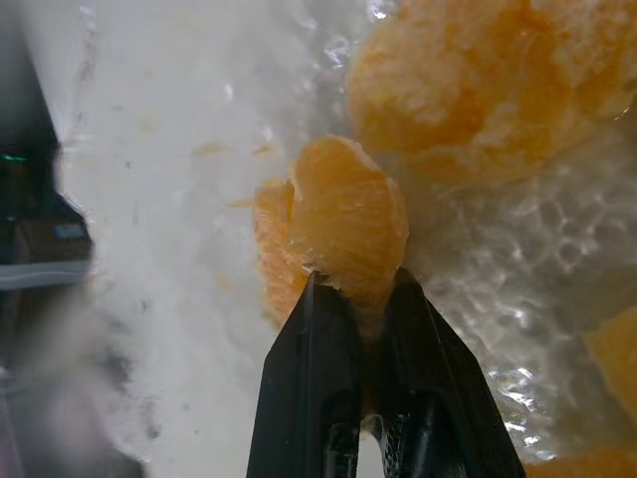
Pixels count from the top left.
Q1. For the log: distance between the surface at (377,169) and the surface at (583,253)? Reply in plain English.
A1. In the real scene, the surface at (377,169) and the surface at (583,253) are separated by 2 inches, point to point.

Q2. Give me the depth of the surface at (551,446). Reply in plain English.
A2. From the lens, the surface at (551,446) is about 4 inches away.

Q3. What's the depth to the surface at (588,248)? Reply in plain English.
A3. The surface at (588,248) lies at roughly 3 inches from the camera.

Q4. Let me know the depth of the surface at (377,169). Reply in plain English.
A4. The image puts the surface at (377,169) at a depth of 3 inches.

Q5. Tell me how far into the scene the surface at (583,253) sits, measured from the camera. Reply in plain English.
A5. The camera sees the surface at (583,253) at a depth of 3 inches.

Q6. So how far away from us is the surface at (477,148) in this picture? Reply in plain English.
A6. Along the camera's viewing axis, the surface at (477,148) is 3 inches out.

